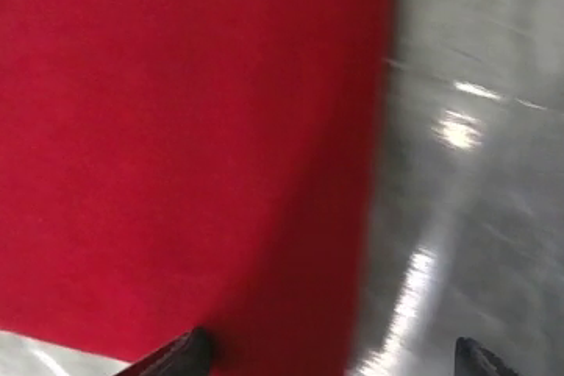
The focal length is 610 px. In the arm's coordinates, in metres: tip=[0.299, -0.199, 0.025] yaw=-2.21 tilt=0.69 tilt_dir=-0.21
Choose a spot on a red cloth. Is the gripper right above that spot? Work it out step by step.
Red cloth: pixel (117, 94)
Going straight down, the gripper lands at: (346, 333)
Gap right in the picture ≈ -0.057 m
Gap up in the picture ≈ 0.061 m
Picture right, in the arm's axes = (cos(yaw), sin(yaw)) = (cos(-2.21), sin(-2.21)) = (-0.597, -0.803)
Picture up, in the arm's axes = (-sin(yaw), cos(yaw)) = (0.803, -0.597)
Move = gap right × picture right + gap up × picture up = -0.057 × (-0.597, -0.803) + 0.061 × (0.803, -0.597) = (0.083, 0.009) m
Goal = tip + move = (0.299, -0.199) + (0.083, 0.009) = (0.382, -0.190) m
Length of the move = √(0.083² + 0.009²) = 0.083 m
Lined up (within 0.02 m)? 0.083 ≥ 0.02, so no
